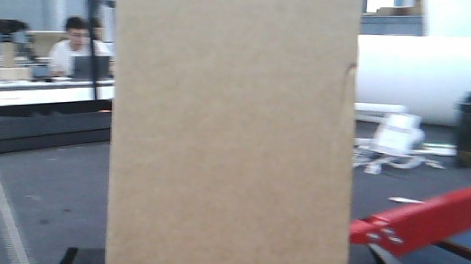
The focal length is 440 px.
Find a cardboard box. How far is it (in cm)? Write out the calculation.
Position in the image: (230, 160)
Edge pixels: (110, 163), (351, 174)
Size in pixels = √((351 - 110)² + (174 - 163)²) = 241 px
True size ≈ 5.1 cm
Depth = focal length × true size / size in pixels = 440 × 5.1 / 241 = 9.3 cm
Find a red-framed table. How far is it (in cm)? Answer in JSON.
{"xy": [432, 217], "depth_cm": 81.7}
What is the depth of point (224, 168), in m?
0.093
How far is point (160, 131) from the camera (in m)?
0.093
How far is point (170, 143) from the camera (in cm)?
9.3
